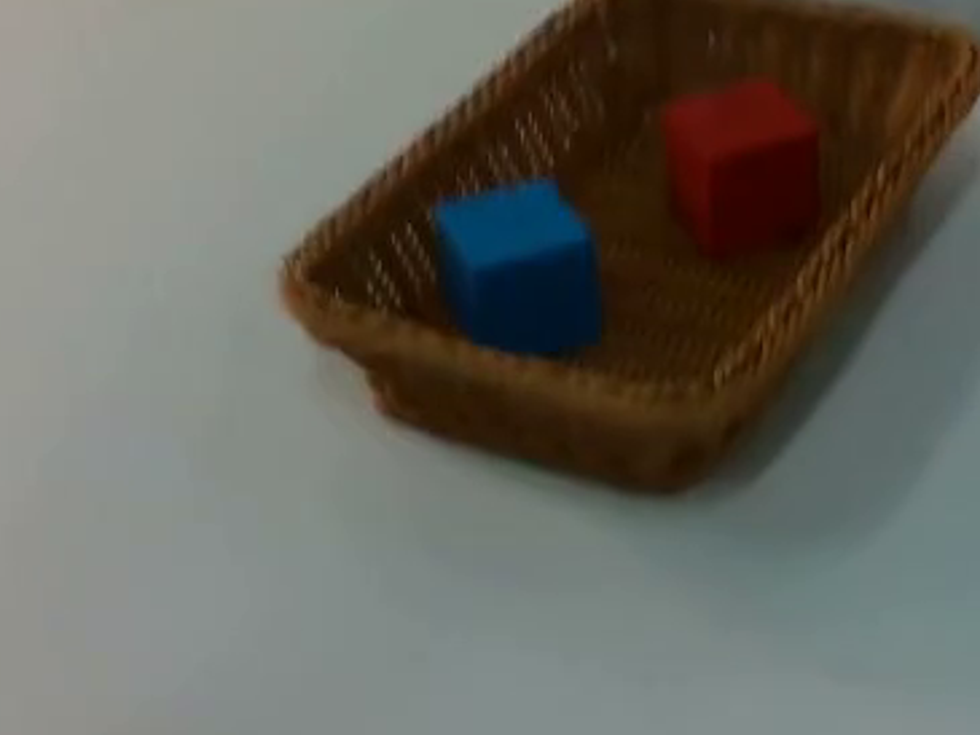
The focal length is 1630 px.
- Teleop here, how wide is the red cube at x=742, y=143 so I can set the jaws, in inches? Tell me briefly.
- The width of the red cube at x=742, y=143 is 2.4 in.
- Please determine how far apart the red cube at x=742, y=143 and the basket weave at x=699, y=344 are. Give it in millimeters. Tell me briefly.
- From the red cube at x=742, y=143 to the basket weave at x=699, y=344 it is 83 mm.
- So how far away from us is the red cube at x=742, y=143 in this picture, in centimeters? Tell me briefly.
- From the lens, the red cube at x=742, y=143 is about 65.0 cm away.
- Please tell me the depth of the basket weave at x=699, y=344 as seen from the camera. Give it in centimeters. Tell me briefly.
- The basket weave at x=699, y=344 sits 64.1 cm from the camera.
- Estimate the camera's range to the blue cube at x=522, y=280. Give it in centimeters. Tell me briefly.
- The blue cube at x=522, y=280 has a depth from the camera of 60.8 cm.
